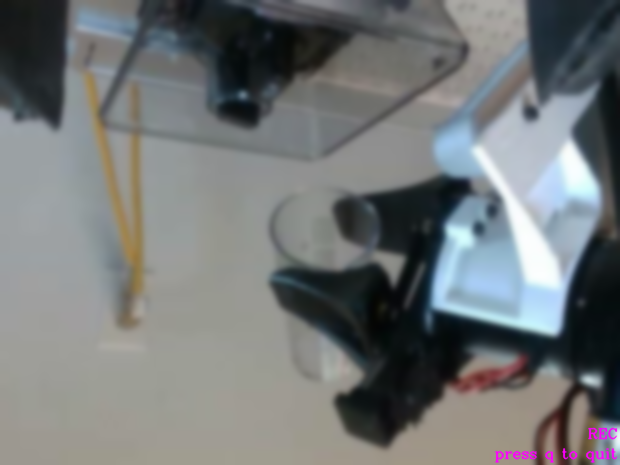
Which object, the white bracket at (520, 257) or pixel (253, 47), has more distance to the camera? pixel (253, 47)
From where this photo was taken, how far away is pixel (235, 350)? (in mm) ~1157 millimetres
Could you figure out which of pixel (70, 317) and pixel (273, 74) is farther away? pixel (70, 317)
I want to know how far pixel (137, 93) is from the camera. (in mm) ~412 millimetres
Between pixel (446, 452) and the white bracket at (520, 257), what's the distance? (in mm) ~1025 millimetres
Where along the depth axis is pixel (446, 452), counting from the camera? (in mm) ~1248 millimetres
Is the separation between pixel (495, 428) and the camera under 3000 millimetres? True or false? true
